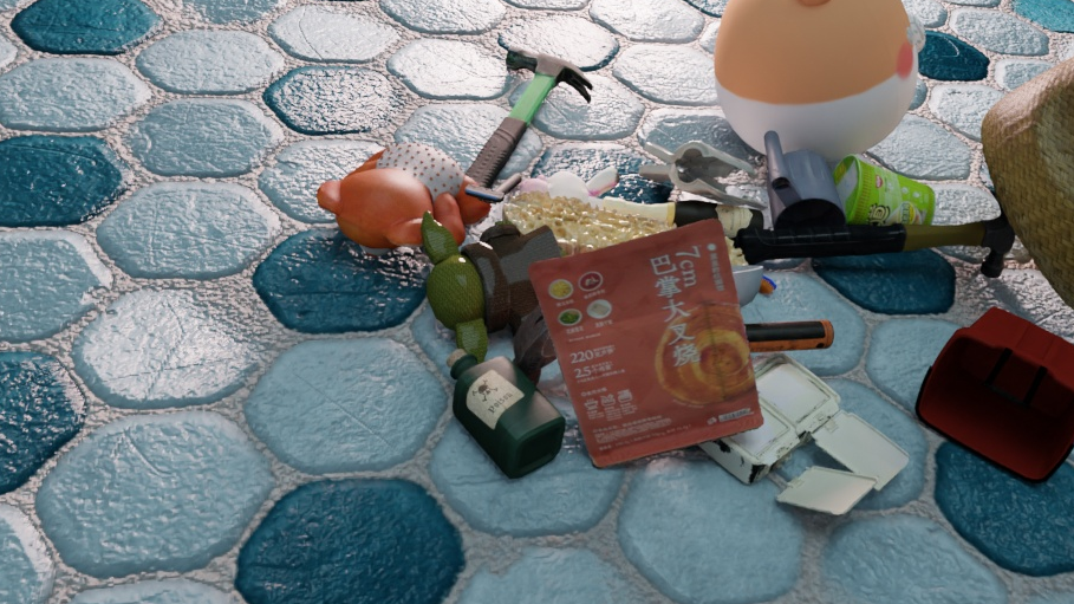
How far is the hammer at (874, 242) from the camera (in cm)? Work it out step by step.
Opposite edges: (747, 260), (1014, 242)
Physical span across the line of sight ≈ 30.5 cm
Apparent span = √((1014 - 747)² + (260 - 242)²) = 268 px
Focal length ≈ 1080 px
Distance from the camera = focal length · physical span / apparent span = 1080 · 30.5 / 268 = 122.9 cm
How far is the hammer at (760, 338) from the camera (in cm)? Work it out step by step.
Opposite edges: (513, 358), (829, 322)
Physical span across the line of sight ≈ 30.1 cm
Apparent span = √((829 - 513)² + (358 - 322)²) = 318 px
Distance from the camera = focal length · physical span / apparent span = 1080 · 30.1 / 318 = 102.2 cm
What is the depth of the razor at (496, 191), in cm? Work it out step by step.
Opposite edges: (464, 191), (524, 176)
Physical span across the line of sight ≈ 6.9 cm
Apparent span = √((524 - 464)² + (191 - 176)²) = 62 px
Distance from the camera = focal length · physical span / apparent span = 1080 · 6.9 / 62 = 120.2 cm
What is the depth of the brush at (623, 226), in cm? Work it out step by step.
Opposite edges: (501, 216), (735, 235)
Physical span across the line of sight ≈ 25.3 cm
Apparent span = √((735 - 501)² + (235 - 216)²) = 235 px
Distance from the camera = focal length · physical span / apparent span = 1080 · 25.3 / 235 = 116.3 cm
